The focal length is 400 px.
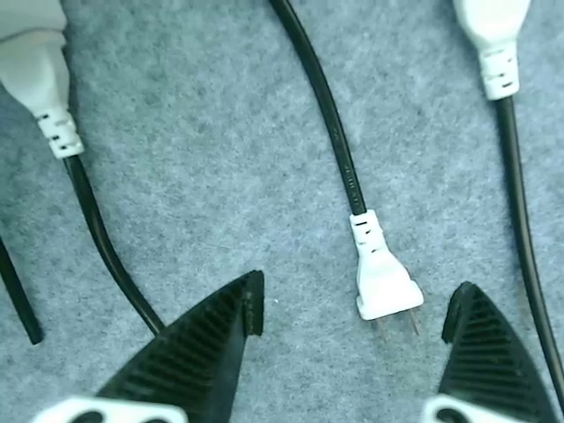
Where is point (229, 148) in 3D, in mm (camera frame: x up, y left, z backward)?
(24, 23, -147)

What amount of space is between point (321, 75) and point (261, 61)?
0.070 ft

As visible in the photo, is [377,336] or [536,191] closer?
[536,191]

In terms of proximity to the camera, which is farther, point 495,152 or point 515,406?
point 495,152

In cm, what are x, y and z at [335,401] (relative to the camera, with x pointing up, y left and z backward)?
(-8.5, -2.0, -17.9)

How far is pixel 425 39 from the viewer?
133 mm

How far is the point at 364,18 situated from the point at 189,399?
0.403 feet

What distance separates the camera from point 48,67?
0.13 metres

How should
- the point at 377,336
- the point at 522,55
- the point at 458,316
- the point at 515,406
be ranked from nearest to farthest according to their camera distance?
the point at 515,406
the point at 458,316
the point at 522,55
the point at 377,336

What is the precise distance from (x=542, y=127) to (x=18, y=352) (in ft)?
0.77

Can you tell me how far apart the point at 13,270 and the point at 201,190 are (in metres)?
0.09

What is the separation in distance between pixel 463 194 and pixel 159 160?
4.50 inches

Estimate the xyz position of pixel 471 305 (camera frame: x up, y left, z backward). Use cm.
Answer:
(-2.5, -4.9, -10.8)

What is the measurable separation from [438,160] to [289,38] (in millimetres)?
68

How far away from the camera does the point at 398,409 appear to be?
178 mm

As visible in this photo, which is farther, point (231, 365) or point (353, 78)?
point (353, 78)

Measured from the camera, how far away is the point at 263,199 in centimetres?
15.2

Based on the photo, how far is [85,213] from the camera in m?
0.15

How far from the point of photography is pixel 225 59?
138 mm

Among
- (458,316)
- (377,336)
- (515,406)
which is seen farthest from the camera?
(377,336)

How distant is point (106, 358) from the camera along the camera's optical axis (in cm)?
17.8

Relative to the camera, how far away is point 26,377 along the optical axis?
0.18 metres

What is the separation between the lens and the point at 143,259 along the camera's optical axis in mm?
163
